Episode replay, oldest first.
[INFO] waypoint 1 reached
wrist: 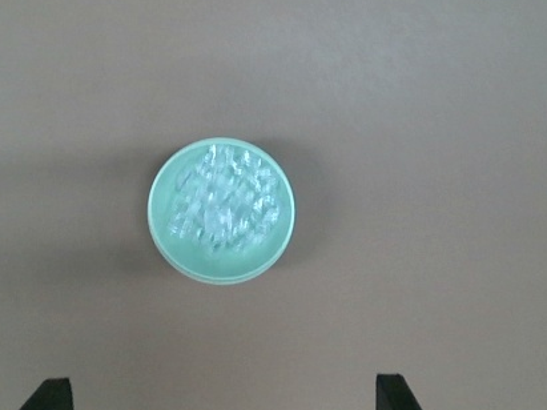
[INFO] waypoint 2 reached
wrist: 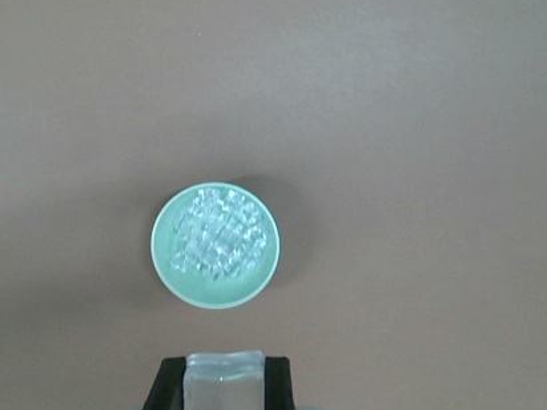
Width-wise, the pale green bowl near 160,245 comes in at 5.4 inches.
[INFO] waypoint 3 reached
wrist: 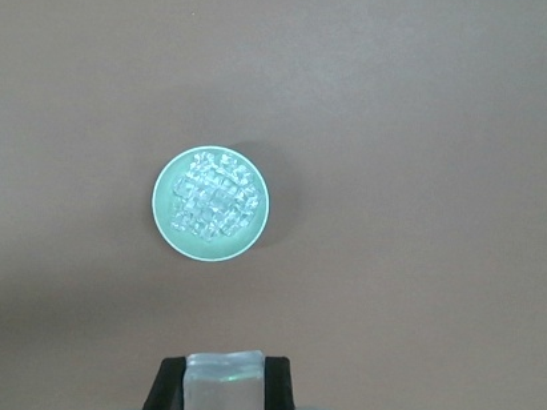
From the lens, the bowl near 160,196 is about 23.8 inches away.
